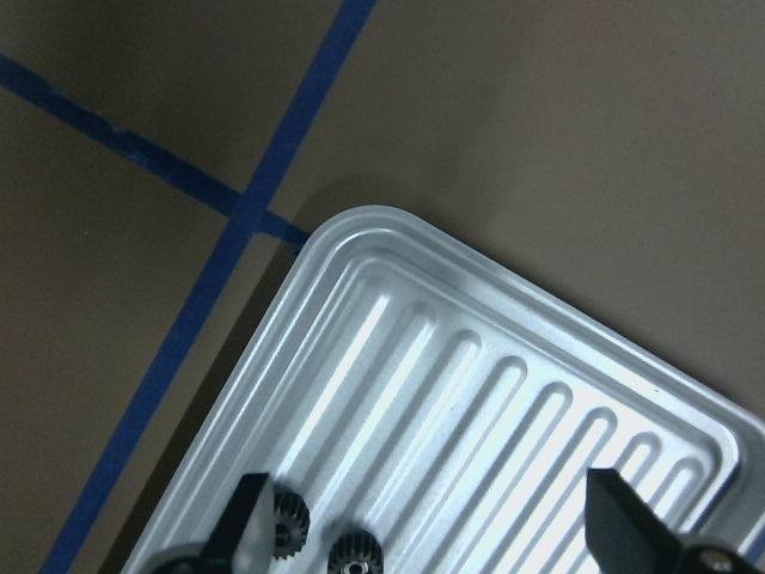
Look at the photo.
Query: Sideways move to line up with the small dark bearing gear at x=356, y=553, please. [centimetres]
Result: left: 2.3
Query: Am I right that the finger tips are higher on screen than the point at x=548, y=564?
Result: yes
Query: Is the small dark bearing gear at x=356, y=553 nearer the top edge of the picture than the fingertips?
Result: no
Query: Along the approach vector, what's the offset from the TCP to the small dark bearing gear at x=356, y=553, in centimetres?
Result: 4.4
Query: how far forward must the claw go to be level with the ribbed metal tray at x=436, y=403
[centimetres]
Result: 5.3
